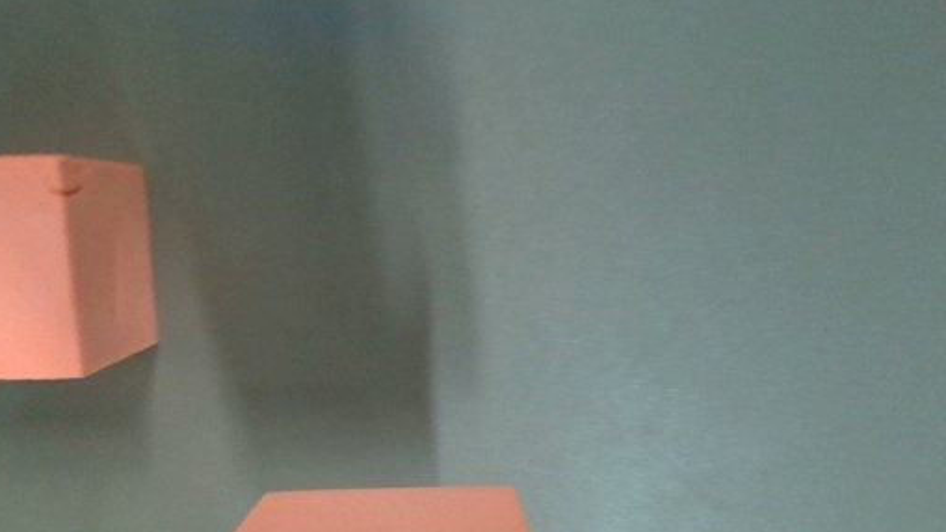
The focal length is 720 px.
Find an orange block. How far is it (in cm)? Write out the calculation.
Position in the image: (10, 263)
Opposite edges: (0, 156), (7, 378)
Span in pixels = √((7 − 0)² + (378 − 156)²) = 222 px
True span ≈ 6.1 cm
Distance from the camera = focal length × true span ÷ span in pixels = 720 × 6.1 ÷ 222 = 19.8 cm
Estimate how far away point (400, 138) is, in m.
0.243
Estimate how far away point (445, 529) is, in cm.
14.4
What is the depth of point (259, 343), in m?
0.259
